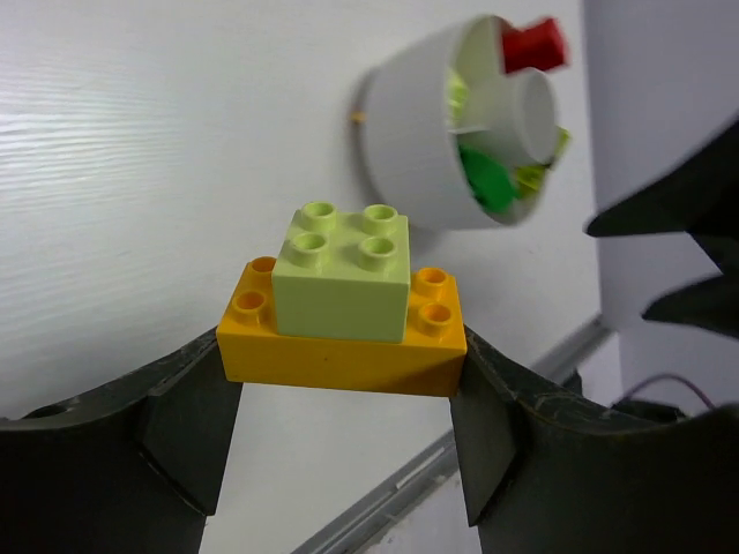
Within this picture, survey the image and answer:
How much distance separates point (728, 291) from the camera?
185 mm

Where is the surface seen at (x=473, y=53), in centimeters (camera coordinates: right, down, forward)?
(8.1, -16.2, 32.1)

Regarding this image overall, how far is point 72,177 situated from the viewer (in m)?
0.219

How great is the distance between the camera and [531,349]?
570mm

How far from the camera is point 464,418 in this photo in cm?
11.6

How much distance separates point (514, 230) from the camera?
52.9 centimetres

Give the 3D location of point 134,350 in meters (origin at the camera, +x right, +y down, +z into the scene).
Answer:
(-0.121, 0.037, 0.242)

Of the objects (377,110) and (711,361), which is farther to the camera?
(711,361)

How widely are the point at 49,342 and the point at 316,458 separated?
194 millimetres

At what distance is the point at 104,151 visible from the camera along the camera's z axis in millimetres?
228

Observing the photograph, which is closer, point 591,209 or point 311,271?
point 311,271

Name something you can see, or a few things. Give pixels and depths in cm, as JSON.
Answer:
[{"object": "orange brick", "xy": [336, 353], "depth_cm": 11.4}, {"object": "dish", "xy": [398, 139], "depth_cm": 30.4}, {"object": "dark green brick", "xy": [486, 185], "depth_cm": 28.8}, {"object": "pale green brick", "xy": [344, 277], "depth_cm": 10.1}, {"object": "white table", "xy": [139, 172], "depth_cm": 24.0}, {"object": "red brick", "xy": [534, 46], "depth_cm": 31.6}]

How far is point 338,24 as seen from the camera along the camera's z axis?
0.333m

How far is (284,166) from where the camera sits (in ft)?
1.000

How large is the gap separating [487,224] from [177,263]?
0.680ft

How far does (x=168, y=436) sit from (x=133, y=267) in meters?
0.177

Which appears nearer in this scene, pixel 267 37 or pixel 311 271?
pixel 311 271

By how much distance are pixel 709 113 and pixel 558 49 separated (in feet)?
1.575
